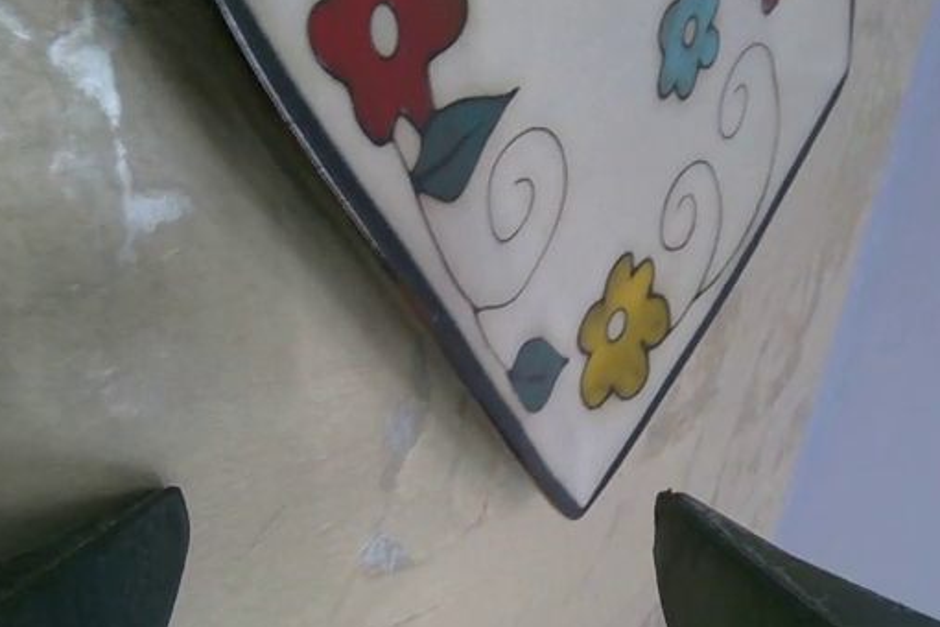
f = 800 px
Horizontal alignment with the white floral square plate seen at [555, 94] requires moving which way, left or right? Tell me briefly.
Answer: Right.
With 2.7in more along my pointing direction, would I still be short of the white floral square plate? (Y/N)
Answer: Y
